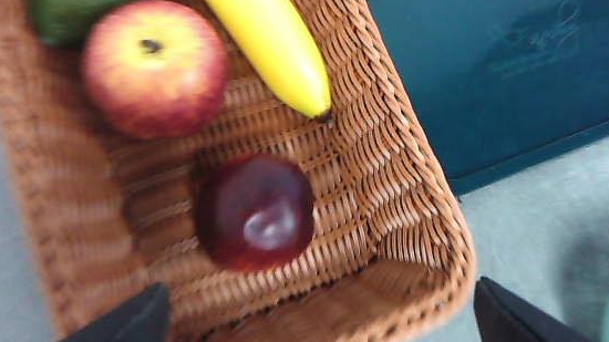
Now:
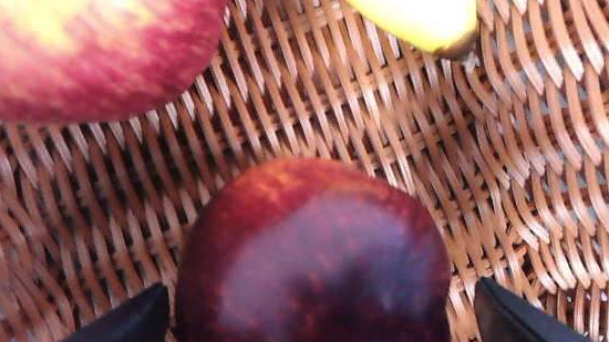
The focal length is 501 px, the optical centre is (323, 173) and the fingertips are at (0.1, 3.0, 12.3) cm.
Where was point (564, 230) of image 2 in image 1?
[379, 204]
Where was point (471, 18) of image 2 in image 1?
[328, 103]
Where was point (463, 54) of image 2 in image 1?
[327, 119]
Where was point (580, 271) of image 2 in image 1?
[388, 224]
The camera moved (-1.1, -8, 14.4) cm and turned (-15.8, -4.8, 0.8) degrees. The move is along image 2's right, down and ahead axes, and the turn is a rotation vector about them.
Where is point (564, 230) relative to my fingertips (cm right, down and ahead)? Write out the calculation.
Same point in image 1: (379, 204)
Lens distortion: small
Without the rotation = (379, 204) rotated by (15.8, 4.8, -0.8) degrees = (423, 62)
Parallax in y = 62 - 230 = -168 px
Pixels from centre = 62 - 173 = -111 px
Depth = (focal length * move down - pixels from centre * move ahead) / parallax = (501 * (-8) - (-111) * 14.4) / (-168) = (-4008 - (-1598.4)) / (-168) = -2409.6 / (-168) = 14.3 cm
Right of the camera = (x - centre x) * depth / focal length = (564 - 323) * 14.3 / 501 = 6.9 cm
Down from the camera = (y - centre y) * depth / focal length = (230 - 173) * 14.3 / 501 = 1.6 cm
From the fingertips = (right, down, depth) - fingertips = (6.9, 1.6, 14.3) - (0.1, 3.0, 12.3) = (6.8, -1.4, 2.0) cm
Would the fingertips close on that exact spot? no
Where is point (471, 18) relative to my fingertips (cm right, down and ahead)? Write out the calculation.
Same point in image 1: (328, 103)
Lens distortion: small
Without the rotation = (328, 103) rotated by (15.8, 4.8, -0.8) degrees = (370, -49)
Parallax in x = 370 - 471 = -101 px
Pixels from centre = 370 - 323 = 47 px
Depth = (focal length * move right - pixels from centre * move ahead) / parallax = (501 * (-1.1) - 47 * 14.4) / (-101) = (-551.1 - 676.8) / (-101) = -1227.9 / (-101) = 12.2 cm
Right of the camera = (x - centre x) * depth / focal length = (471 - 323) * 12.2 / 501 = 3.6 cm
Down from the camera = (y - centre y) * depth / focal length = (18 - 173) * 12.2 / 501 = -3.8 cm
From the fingertips = (right, down, depth) - fingertips = (3.6, -3.8, 12.2) - (0.1, 3.0, 12.3) = (3.5, -6.8, -0.1) cm
Would the fingertips close on that exact spot? no
